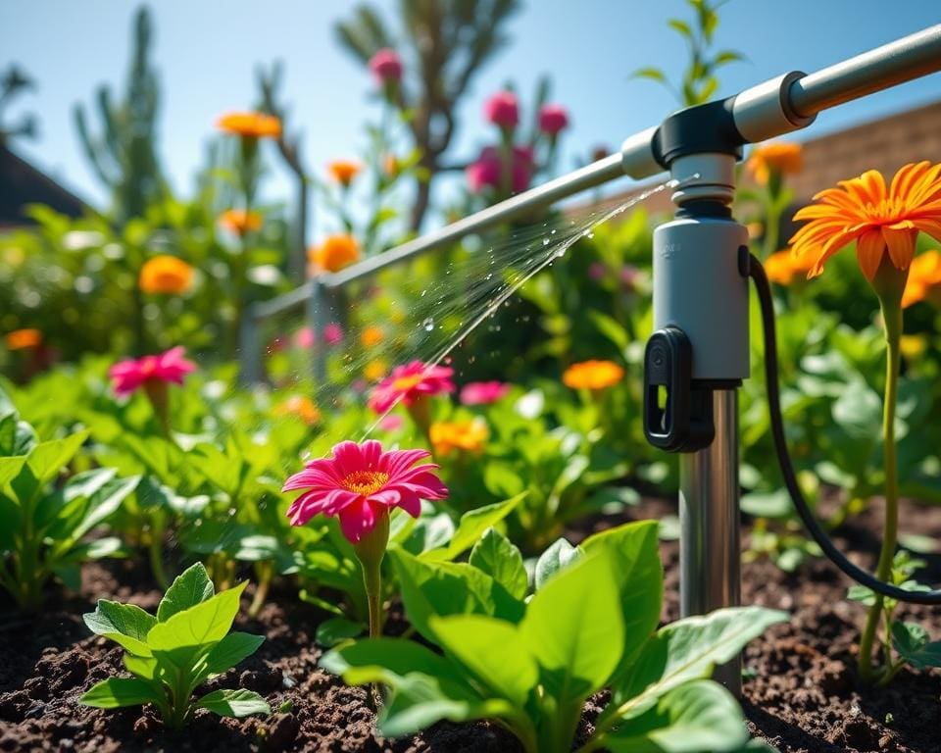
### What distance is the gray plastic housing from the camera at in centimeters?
Approx. 51.0 cm

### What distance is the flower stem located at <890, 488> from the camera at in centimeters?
Approx. 55.8 cm

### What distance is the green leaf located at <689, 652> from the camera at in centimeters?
Approx. 45.6 cm

